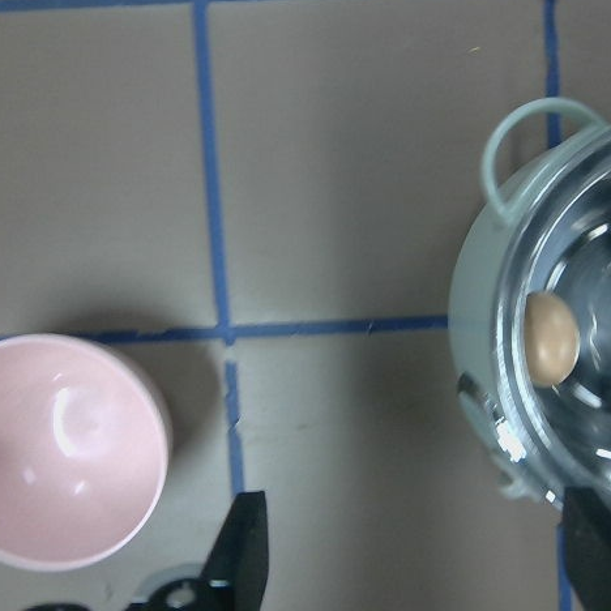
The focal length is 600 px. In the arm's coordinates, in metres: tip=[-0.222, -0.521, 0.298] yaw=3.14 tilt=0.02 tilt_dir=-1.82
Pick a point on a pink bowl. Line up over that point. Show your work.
Pink bowl: pixel (48, 447)
Going straight down, the gripper lands at: (380, 343)
Offset right in the image: about -0.242 m
Offset up in the image: about -0.070 m
Image right, in the arm's axes = (cos(yaw), sin(yaw)) = (cos(3.14), sin(3.14)) = (-1.000, 0.002)
Image up, in the arm's axes = (-sin(yaw), cos(yaw)) = (-0.002, -1.000)
Move = offset right * image right + offset up * image up = -0.242 * (-1.000, 0.002) + (-0.070) * (-0.002, -1.000) = (0.242, 0.070) m
Target = tip + move = (-0.222, -0.521) + (0.242, 0.070) = (0.020, -0.451) m
Length of the move = sqrt(0.242^2 + 0.070^2) = 0.252 m
Lined up before moving (within 0.02 m)? 0.252 >= 0.02, so no
